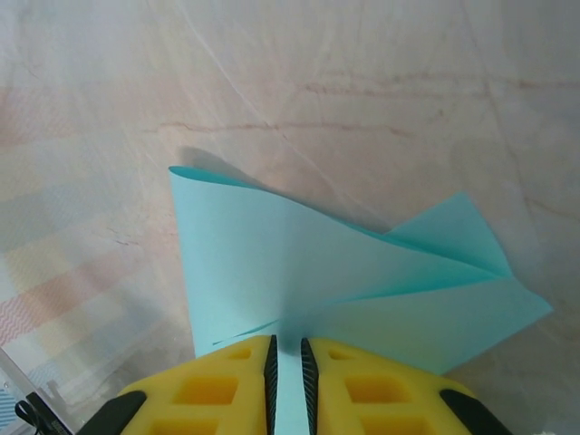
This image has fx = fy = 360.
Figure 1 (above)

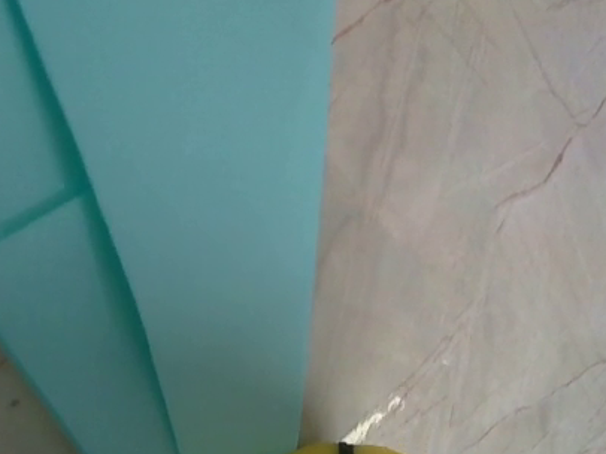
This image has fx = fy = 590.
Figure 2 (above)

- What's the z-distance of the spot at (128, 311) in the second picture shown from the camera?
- 0.068 m
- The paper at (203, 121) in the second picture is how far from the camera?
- 0.070 m
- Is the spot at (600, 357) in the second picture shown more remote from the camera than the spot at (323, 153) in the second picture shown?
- yep
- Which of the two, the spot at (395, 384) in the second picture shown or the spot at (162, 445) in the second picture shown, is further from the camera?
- the spot at (395, 384) in the second picture shown
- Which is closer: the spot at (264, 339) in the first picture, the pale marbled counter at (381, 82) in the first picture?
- the pale marbled counter at (381, 82) in the first picture
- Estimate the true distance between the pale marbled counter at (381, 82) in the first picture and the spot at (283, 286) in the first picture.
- 0.053 m
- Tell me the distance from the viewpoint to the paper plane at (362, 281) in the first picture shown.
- 0.073 m
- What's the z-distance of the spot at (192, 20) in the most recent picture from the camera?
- 0.068 m
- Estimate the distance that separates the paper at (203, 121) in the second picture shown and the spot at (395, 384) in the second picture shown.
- 0.057 m
